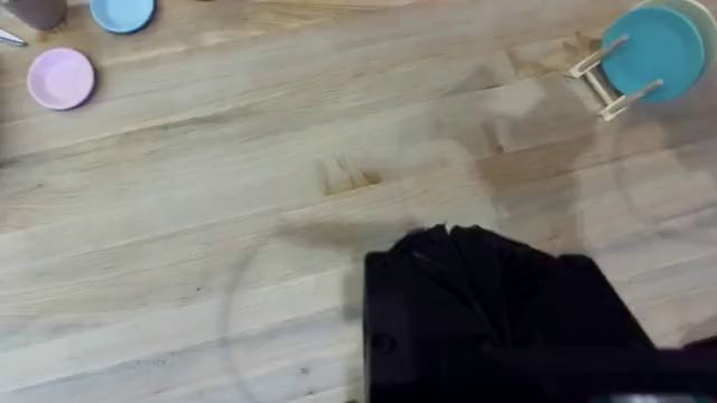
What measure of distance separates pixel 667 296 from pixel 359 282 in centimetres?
39.2

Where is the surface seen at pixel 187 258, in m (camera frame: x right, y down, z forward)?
(-0.206, 0.064, 0.501)

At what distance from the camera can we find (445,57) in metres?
0.544

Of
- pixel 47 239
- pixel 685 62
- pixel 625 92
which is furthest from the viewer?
pixel 625 92

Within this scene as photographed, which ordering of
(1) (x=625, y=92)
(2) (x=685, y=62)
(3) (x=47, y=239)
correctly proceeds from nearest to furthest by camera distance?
(2) (x=685, y=62), (3) (x=47, y=239), (1) (x=625, y=92)

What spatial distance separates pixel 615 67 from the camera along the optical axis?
0.525 m

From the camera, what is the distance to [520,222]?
0.521m

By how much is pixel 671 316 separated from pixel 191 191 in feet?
2.050

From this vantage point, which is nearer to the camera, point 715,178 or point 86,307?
point 86,307

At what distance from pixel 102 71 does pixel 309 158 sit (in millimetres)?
290

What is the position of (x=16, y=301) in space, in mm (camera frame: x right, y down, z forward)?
(-406, 115, 488)

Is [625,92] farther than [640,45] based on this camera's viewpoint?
Yes

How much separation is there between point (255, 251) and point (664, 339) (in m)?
0.524

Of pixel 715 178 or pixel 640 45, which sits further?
pixel 715 178

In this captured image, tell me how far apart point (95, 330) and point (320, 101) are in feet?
1.287

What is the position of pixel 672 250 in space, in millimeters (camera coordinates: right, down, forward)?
(409, 57, 524)

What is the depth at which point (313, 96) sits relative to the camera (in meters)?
0.531

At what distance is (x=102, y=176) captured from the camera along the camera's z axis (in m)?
0.509

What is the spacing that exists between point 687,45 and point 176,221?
0.628 meters

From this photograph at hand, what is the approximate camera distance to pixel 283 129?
525 mm

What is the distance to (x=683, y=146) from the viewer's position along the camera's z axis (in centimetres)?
54.2

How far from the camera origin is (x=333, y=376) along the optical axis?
0.491 metres

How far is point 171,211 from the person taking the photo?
1.664 feet
